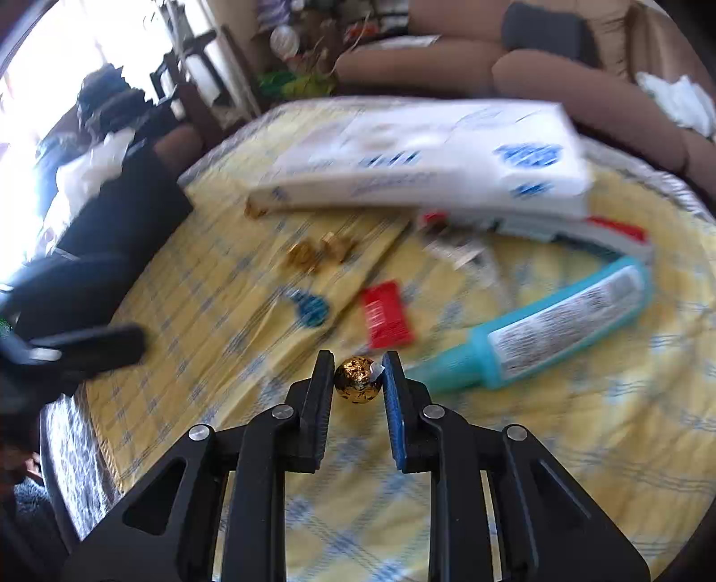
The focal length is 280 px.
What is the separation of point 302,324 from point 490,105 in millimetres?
234

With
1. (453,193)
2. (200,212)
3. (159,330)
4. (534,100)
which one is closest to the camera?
(453,193)

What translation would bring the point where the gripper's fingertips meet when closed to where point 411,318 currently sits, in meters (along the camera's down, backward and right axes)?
(-0.019, -0.030, 0.031)

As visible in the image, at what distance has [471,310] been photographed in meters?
0.152

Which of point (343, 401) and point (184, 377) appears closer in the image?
point (343, 401)

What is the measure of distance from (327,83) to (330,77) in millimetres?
53

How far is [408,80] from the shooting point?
0.717 metres

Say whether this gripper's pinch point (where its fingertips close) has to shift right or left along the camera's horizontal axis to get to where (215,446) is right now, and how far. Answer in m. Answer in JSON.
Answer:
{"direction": "left", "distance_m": 0.043}

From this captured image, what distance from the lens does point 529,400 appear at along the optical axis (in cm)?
11.4

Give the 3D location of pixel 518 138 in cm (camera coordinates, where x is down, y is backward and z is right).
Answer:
(-9.7, -13.7, 10.6)

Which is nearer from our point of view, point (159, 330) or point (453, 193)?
point (453, 193)

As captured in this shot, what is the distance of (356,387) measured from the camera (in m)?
0.110

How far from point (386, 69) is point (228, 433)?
1034 millimetres

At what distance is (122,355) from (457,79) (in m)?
0.935

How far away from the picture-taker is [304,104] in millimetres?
453

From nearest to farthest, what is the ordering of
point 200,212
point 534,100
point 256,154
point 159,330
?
point 159,330
point 200,212
point 256,154
point 534,100

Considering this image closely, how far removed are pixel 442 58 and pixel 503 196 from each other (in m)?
0.845

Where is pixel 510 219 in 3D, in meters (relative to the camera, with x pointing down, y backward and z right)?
(-0.042, -0.147, 0.095)

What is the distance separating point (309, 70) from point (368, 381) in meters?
1.404

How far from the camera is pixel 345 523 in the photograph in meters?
0.101

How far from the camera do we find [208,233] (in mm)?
266

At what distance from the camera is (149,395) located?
17.0 centimetres

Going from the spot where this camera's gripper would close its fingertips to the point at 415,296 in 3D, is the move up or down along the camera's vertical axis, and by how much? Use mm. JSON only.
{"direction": "up", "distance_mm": 32}

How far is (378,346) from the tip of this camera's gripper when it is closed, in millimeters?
25

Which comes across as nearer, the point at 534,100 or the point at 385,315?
the point at 385,315

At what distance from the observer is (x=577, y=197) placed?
0.327ft

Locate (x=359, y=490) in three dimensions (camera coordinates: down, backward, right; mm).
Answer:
(101, -111, 1)
